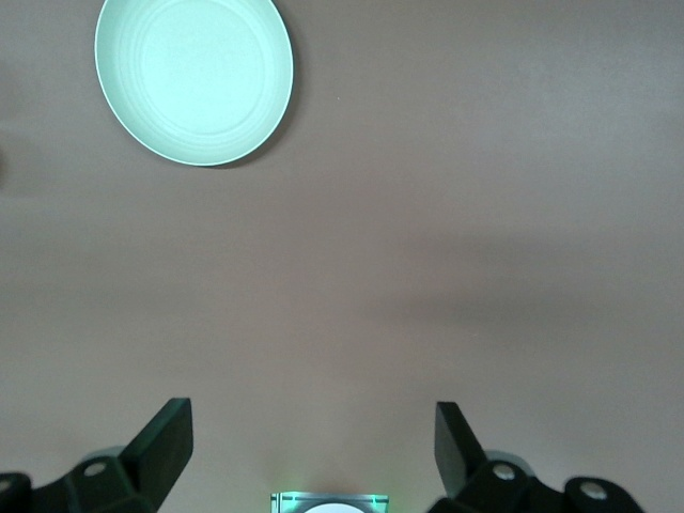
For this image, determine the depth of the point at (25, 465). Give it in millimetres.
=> about 652 mm
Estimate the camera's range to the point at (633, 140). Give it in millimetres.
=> about 532 mm
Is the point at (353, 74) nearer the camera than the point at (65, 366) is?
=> yes
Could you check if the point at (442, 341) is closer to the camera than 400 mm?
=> no
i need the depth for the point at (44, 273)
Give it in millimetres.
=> about 568 mm
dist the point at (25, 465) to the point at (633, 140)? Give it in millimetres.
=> about 1012 mm
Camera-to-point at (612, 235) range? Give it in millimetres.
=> about 563 mm
